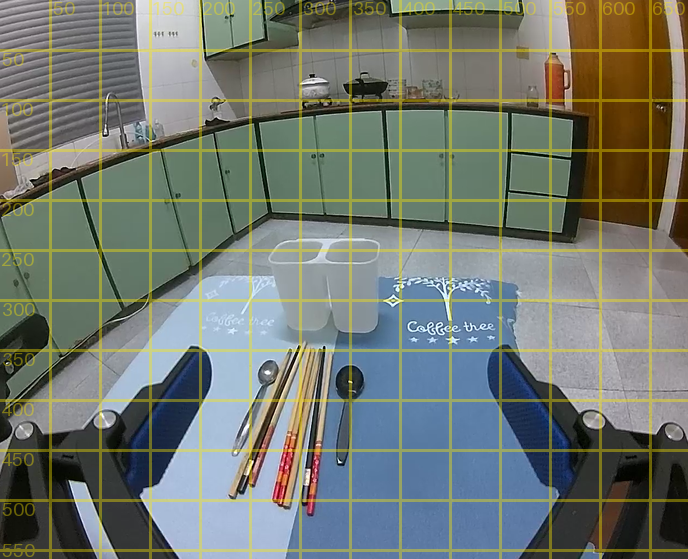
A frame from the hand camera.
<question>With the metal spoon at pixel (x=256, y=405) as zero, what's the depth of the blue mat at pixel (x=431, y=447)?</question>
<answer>Close to -7.0 cm.</answer>
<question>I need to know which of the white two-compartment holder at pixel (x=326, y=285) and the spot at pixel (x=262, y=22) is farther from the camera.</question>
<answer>the spot at pixel (x=262, y=22)</answer>
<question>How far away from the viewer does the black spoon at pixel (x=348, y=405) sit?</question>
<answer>It's roughly 38.0 cm from the lens.</answer>
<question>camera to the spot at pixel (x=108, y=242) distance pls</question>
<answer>About 131.0 cm from the camera.</answer>
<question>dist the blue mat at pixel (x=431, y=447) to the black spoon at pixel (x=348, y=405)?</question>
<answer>The distance is about 11.1 cm.</answer>
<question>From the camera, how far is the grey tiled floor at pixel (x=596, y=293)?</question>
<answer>It's about 127.4 cm away.</answer>
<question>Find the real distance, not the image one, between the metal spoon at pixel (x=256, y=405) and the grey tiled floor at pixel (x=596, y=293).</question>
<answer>158.1 cm or so.</answer>
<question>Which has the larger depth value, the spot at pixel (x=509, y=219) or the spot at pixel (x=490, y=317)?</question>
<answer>The spot at pixel (x=509, y=219), by depth.</answer>
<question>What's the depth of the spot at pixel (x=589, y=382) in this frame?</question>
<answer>88.3 cm or so.</answer>
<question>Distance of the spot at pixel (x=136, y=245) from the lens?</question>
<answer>It's about 145.3 cm away.</answer>
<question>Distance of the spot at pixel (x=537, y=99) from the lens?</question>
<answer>Looks like 146.3 cm.</answer>
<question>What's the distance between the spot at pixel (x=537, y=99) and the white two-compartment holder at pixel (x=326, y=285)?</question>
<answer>~180.2 cm</answer>
